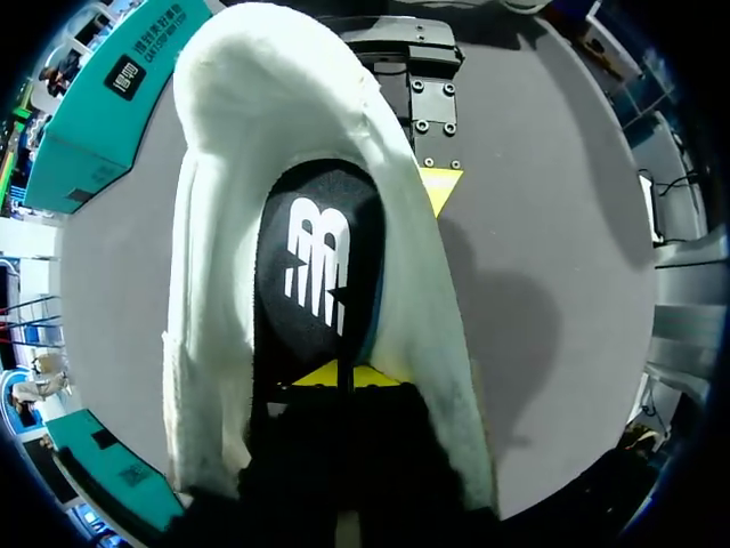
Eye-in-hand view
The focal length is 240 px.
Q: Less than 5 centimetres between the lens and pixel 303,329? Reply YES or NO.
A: NO
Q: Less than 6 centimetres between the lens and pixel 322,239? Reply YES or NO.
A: NO
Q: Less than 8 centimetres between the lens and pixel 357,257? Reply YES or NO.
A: NO
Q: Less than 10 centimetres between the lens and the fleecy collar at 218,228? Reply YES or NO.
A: YES
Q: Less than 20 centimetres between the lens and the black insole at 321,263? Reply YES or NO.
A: YES
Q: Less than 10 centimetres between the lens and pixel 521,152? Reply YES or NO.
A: NO
